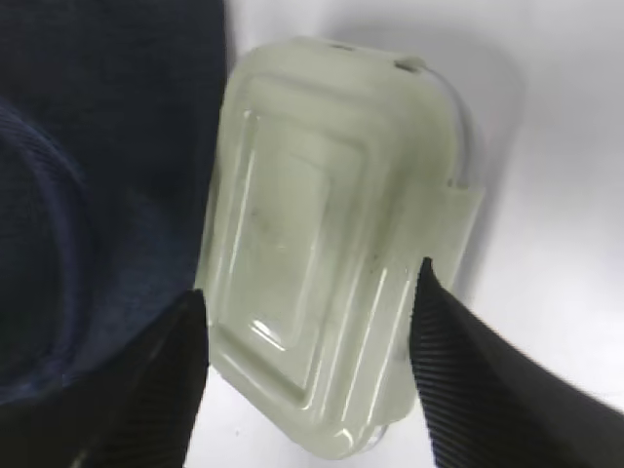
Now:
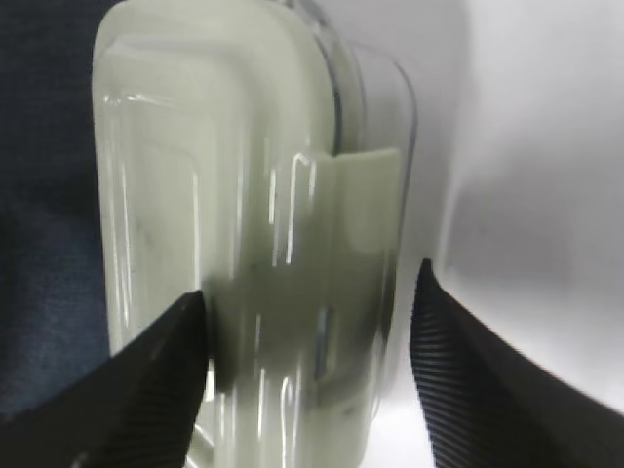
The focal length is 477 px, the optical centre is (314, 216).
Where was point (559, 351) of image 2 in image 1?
[563, 322]
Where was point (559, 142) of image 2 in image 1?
[575, 173]
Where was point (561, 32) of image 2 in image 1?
[583, 98]
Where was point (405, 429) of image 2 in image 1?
hidden
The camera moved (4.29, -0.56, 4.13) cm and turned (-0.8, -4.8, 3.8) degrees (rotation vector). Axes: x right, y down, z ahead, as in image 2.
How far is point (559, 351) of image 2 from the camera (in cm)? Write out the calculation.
In image 1: (563, 322)
Lens distortion: small
Without the rotation = (563, 322) rotated by (0.8, 4.8, -3.8) degrees = (622, 301)
Parallax in x = 622 - 559 = 63 px
Pixels from centre = 622 - 314 = 308 px
Depth = (focal length * move right - pixels from centre * move ahead) / parallax = (477 * 4.29 - 308 * 4.13) / 63 = (2046.33 - 1272.04) / 63 = 774.29 / 63 = 12.3 cm
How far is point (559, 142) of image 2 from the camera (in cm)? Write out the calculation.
In image 1: (575, 173)
Lens distortion: small
Without the rotation = (575, 173) rotated by (0.8, 4.8, -3.8) degrees = (626, 144)
Parallax in x = 626 - 559 = 67 px
Pixels from centre = 626 - 314 = 312 px
Depth = (focal length * move right - pixels from centre * move ahead) / parallax = (477 * 4.29 - 312 * 4.13) / 67 = (2046.33 - 1288.56) / 67 = 757.77 / 67 = 11.3 cm
